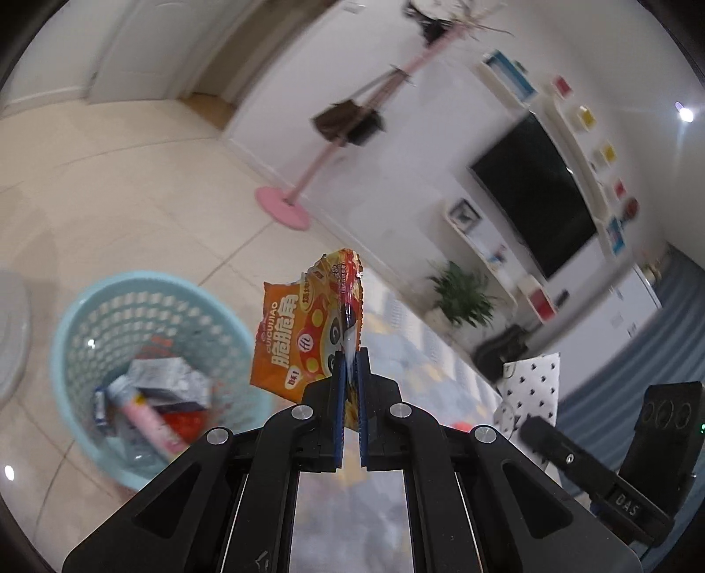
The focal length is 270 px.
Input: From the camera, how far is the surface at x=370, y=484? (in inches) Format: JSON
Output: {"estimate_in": 9.2}
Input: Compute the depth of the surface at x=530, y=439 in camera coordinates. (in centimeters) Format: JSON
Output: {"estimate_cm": 11.5}
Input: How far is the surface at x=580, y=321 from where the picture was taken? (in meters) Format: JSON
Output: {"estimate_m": 1.620}
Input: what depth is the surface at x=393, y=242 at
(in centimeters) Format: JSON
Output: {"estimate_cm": 174.2}
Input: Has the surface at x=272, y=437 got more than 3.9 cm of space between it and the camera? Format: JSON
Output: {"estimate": true}
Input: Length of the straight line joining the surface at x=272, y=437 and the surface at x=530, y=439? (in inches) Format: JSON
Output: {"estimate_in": 5.6}
